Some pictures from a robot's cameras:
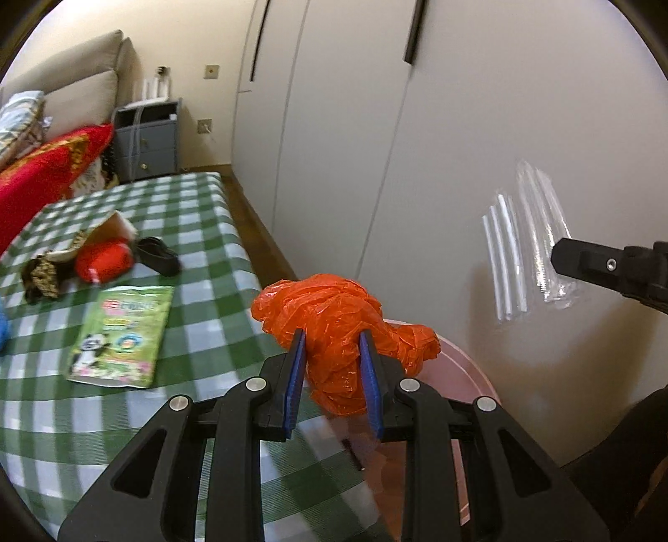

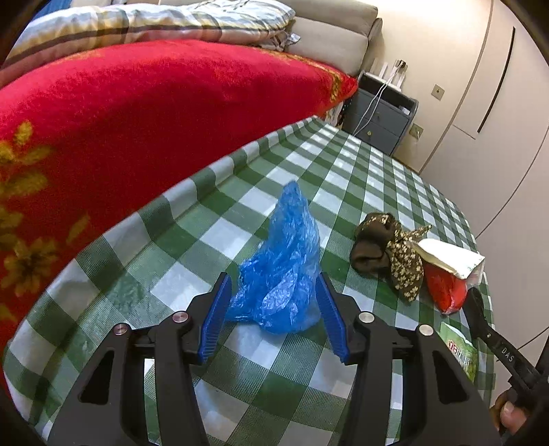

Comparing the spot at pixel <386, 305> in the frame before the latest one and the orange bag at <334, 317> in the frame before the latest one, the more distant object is the spot at pixel <386, 305> in the frame before the latest one.
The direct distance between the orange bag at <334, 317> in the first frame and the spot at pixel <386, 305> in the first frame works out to 0.295 m.
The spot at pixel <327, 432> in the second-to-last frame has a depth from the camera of 0.150 m.
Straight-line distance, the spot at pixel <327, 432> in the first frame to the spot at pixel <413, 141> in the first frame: 0.325 m.
